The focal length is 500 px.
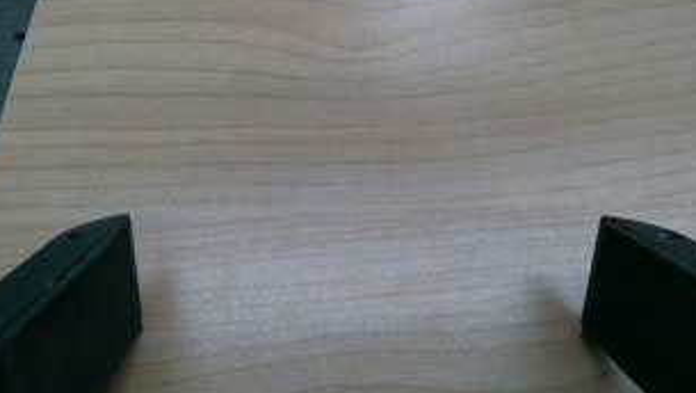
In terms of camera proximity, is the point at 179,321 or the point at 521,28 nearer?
the point at 179,321

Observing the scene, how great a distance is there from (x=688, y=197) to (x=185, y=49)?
12.6cm

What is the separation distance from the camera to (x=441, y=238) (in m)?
0.107

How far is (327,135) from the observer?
0.118 metres

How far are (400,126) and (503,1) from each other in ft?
0.175

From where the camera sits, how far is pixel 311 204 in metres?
0.109

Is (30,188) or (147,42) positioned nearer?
(30,188)

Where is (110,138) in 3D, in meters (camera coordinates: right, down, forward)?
(-0.056, -0.014, 0.114)

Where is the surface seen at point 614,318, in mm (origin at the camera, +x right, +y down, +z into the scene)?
(44, 20, 83)

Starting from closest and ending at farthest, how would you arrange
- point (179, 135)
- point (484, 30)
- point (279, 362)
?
point (279, 362)
point (179, 135)
point (484, 30)

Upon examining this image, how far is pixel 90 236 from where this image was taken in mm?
76

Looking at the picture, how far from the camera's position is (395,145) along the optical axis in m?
0.118

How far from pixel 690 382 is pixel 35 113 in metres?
0.140

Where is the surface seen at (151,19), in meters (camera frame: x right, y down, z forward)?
(-0.054, -0.048, 0.133)

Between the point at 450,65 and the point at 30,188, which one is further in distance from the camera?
the point at 450,65

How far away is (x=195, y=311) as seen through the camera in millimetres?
97

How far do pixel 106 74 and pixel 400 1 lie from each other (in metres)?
0.081

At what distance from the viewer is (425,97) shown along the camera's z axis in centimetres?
12.5

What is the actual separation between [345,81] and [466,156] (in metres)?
0.035

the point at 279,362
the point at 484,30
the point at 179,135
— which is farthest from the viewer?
the point at 484,30

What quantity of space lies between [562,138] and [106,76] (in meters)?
0.114

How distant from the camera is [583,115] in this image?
12.5 centimetres

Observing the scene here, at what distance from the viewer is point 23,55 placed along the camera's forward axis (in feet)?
0.408
